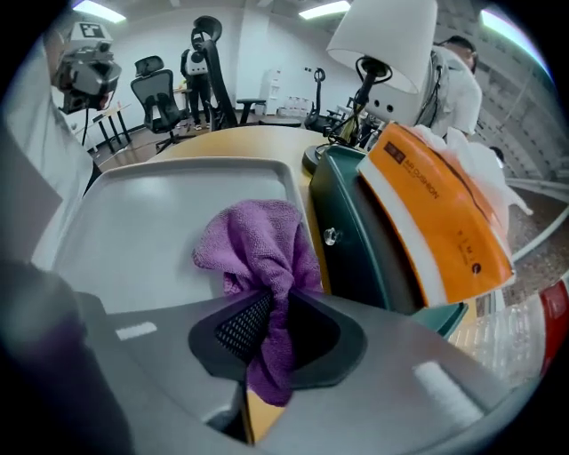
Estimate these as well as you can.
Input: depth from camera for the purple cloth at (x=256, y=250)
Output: 106 mm
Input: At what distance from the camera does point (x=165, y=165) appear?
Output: 175 mm
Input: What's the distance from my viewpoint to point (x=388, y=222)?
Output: 113 mm
